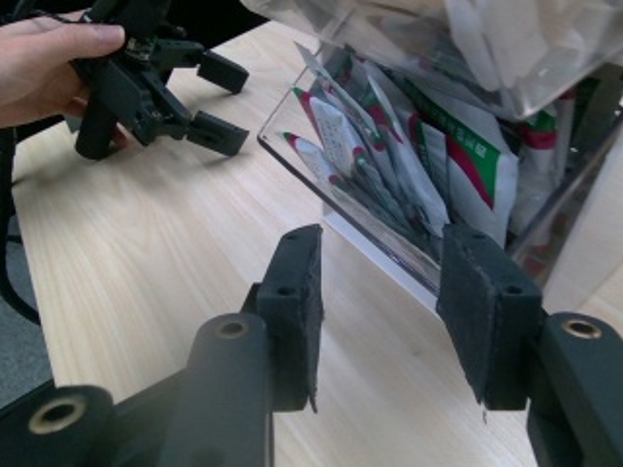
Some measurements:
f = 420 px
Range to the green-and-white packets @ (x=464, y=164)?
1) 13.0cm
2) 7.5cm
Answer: 1
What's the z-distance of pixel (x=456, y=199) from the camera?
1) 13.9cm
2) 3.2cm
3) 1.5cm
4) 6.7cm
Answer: 1
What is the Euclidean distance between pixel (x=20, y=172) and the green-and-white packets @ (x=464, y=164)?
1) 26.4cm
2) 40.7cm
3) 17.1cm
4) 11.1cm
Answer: 2
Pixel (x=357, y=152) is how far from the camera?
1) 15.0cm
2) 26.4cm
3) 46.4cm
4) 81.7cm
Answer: 1
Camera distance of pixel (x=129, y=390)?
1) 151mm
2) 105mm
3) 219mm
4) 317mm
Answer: 3
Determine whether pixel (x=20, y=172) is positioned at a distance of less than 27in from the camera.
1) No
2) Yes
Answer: 2
